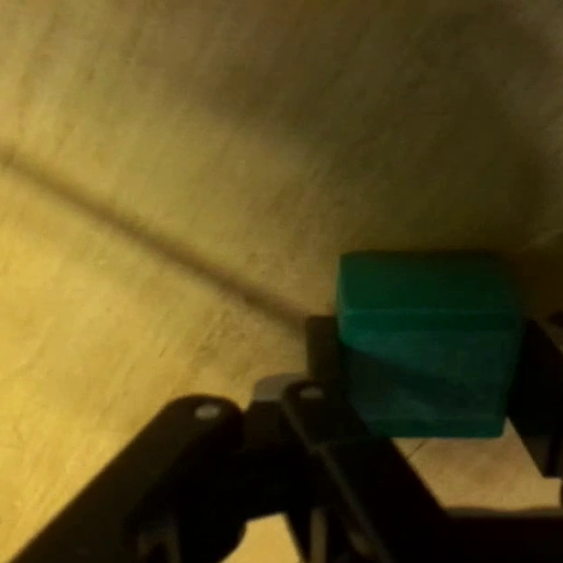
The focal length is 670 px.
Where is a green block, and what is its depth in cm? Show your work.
Position in the image: (434, 363)
Endpoints: (430, 253), (430, 437)
Size in the image = 437 - 253 = 184 px
Actual size: about 4.4 cm
Depth = focal length * actual size / size in the image = 670 * 4.4 / 184 = 16.0 cm
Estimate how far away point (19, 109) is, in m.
0.155
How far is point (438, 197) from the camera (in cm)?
16.0
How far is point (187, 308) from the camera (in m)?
0.182
